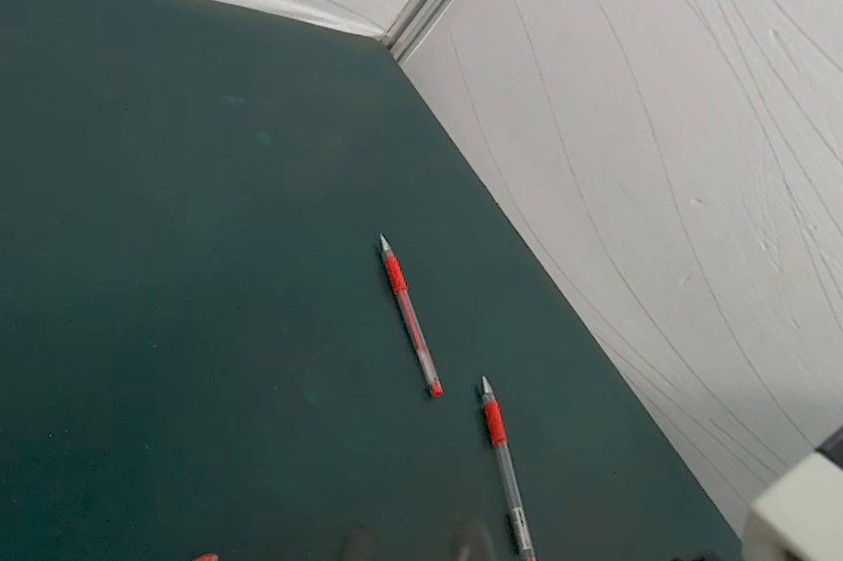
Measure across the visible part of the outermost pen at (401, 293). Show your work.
Physical span ~ 13.1 cm
Endpoints: (382, 236), (437, 395)
Apparent span = sqrt((437 - 382)**2 + (395 - 236)**2) = 168 px
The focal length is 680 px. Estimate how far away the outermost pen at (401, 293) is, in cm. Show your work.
Depth = focal length * physical span / apparent span = 680 * 13.1 / 168 = 53.0 cm
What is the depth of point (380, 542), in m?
0.365
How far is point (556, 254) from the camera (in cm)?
76.5
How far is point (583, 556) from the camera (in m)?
0.459
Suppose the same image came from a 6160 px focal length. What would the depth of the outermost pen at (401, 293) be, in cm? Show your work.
Depth = focal length * physical span / apparent span = 6160 * 13.1 / 168 = 480.3 cm
